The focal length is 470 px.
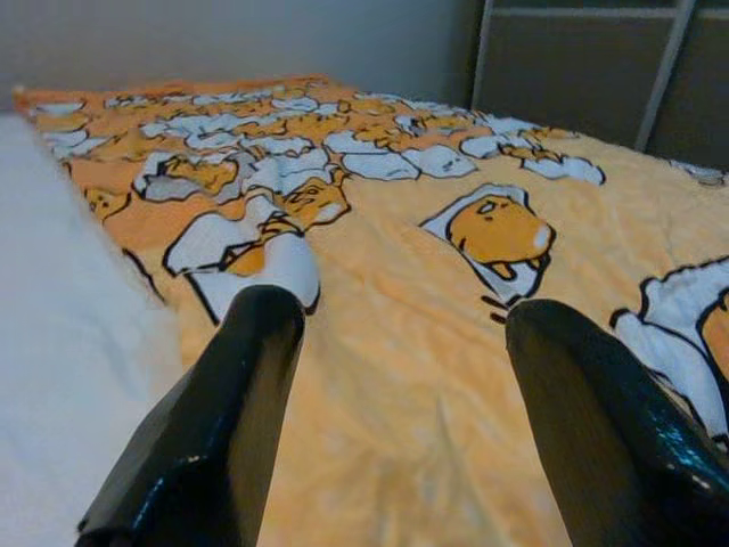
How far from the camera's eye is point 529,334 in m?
0.096

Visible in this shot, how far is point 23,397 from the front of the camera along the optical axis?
298mm

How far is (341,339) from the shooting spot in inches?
12.83

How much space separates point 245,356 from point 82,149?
31.79 inches

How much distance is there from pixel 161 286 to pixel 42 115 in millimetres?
739

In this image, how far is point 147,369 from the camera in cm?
32.2

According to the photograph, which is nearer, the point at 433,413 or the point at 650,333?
the point at 433,413

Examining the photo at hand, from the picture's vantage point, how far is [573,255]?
17.36 inches

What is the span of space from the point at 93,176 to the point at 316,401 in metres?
0.532

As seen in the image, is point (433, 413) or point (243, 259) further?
point (243, 259)

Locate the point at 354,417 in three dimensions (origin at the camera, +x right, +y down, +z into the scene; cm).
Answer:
(-0.7, 8.2, 26.2)

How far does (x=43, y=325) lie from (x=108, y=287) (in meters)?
0.061

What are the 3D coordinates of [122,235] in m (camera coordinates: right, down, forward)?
(-0.253, -0.038, 0.474)

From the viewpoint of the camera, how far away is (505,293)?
383mm

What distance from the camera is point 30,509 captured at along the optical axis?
0.770 ft

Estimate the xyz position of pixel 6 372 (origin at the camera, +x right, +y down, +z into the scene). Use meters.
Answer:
(-0.249, 0.069, 0.317)

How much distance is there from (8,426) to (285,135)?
2.060 feet

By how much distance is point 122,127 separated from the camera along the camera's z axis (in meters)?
0.840

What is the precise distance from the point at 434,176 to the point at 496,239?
0.666 ft

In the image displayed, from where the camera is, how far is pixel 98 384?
12.18 inches

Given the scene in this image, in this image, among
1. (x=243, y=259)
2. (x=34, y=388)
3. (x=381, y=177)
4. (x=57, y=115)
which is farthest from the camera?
(x=57, y=115)

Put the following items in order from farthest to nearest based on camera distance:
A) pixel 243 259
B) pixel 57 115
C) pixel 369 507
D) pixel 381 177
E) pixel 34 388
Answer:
pixel 57 115 → pixel 381 177 → pixel 243 259 → pixel 34 388 → pixel 369 507

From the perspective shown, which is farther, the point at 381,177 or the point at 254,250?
the point at 381,177
